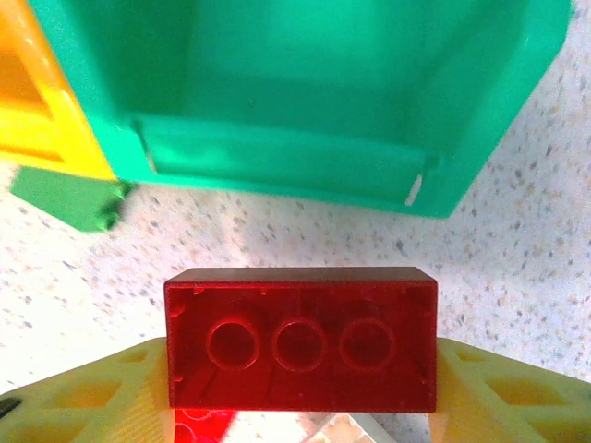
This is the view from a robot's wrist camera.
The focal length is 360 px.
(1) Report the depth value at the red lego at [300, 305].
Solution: That's 3.2 inches.
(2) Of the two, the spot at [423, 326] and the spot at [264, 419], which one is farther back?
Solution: The spot at [264, 419] is the more distant one.
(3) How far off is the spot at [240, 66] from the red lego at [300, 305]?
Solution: They're about 4.6 inches apart.
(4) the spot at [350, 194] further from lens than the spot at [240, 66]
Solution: Nope.
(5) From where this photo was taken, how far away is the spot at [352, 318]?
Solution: I'd say 3.2 inches.
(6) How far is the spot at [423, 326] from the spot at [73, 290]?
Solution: Estimated: 6.2 inches.
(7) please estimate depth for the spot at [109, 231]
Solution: Its depth is about 6.5 inches.
